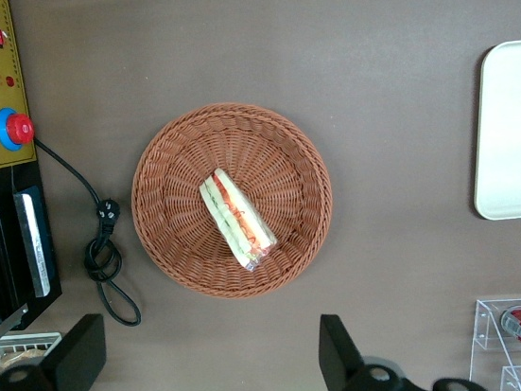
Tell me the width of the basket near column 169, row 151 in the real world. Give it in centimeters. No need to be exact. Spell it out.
twenty-nine centimetres

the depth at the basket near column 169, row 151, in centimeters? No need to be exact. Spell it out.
fifty-four centimetres

